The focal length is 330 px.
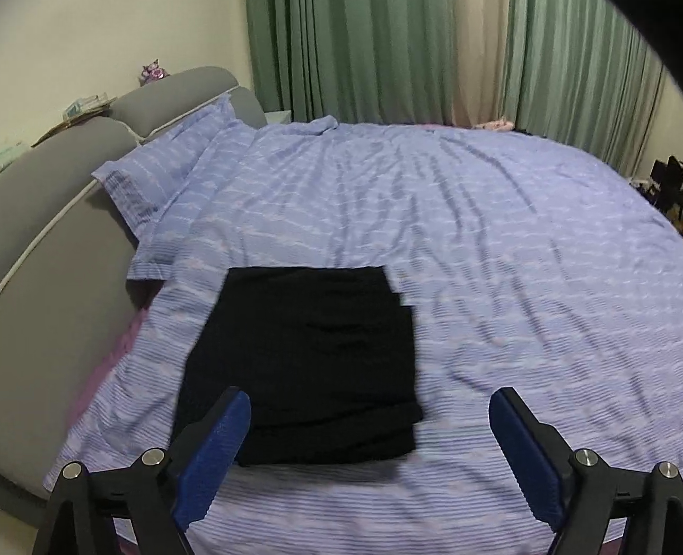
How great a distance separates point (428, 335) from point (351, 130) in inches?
45.42

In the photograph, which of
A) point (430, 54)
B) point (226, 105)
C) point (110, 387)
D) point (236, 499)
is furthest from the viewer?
point (430, 54)

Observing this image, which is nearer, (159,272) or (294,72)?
(159,272)

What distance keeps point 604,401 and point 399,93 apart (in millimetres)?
2240

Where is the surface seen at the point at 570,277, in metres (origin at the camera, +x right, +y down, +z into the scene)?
(0.498, -0.008, 0.590)

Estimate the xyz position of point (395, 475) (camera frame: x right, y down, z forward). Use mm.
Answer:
(63, 244, 348)

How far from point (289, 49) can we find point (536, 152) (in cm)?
168.8

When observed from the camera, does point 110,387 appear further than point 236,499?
Yes

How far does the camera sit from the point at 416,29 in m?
1.69

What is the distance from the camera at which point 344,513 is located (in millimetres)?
312

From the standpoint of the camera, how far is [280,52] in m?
1.83

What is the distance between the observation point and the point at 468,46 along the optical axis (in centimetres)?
169.9

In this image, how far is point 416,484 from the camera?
1.104ft

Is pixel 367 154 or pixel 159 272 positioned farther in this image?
pixel 367 154

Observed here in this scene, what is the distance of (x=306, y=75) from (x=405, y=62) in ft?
2.23

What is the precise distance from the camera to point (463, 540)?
0.27 metres

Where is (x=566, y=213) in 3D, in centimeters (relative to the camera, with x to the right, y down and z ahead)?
(65.8, -20.4, 78.9)

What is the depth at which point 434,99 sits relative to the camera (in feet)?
6.68

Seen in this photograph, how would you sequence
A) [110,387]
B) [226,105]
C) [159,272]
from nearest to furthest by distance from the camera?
[110,387], [159,272], [226,105]

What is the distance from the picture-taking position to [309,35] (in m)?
1.74

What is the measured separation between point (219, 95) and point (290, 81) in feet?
3.33

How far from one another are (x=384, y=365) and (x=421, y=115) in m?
2.24

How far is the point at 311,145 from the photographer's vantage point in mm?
995
